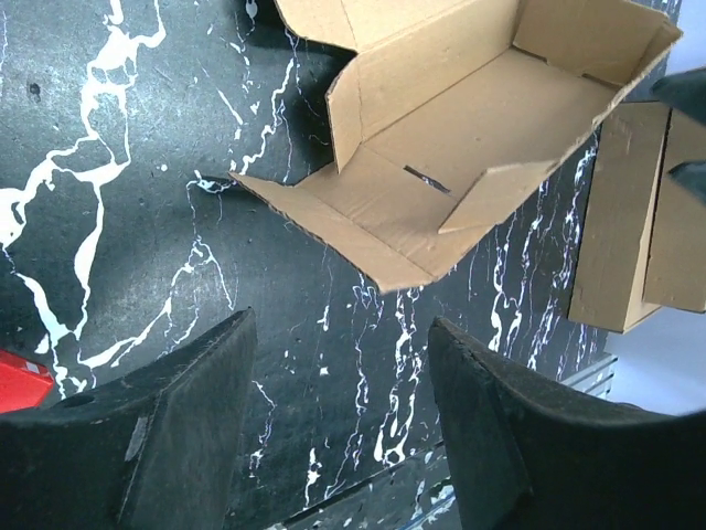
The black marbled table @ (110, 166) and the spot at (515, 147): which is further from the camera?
the spot at (515, 147)

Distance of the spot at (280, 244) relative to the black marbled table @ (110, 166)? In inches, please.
3.5 inches

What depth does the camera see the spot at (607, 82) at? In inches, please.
11.5 inches

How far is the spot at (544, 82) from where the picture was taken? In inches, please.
11.6 inches

